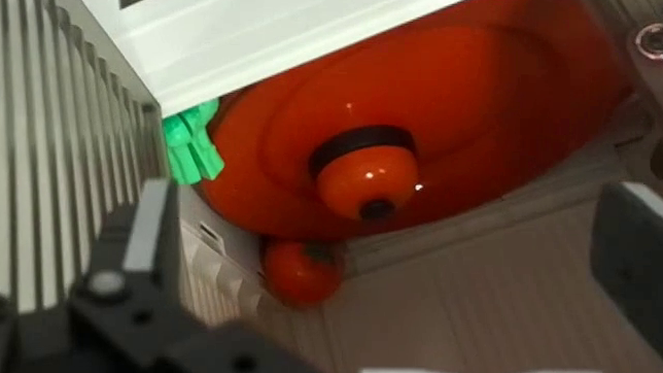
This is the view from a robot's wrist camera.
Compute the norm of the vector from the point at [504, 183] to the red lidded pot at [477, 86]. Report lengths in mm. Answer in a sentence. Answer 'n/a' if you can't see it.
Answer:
They're about 140 mm apart.
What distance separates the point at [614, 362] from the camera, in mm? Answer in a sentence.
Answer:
I'd estimate 556 mm.
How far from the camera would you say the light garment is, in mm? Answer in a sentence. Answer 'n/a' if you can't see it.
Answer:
n/a
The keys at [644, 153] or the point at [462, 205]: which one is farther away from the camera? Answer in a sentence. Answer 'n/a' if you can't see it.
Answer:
n/a
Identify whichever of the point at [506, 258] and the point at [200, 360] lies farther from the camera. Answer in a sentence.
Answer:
The point at [506, 258] sits farther back.
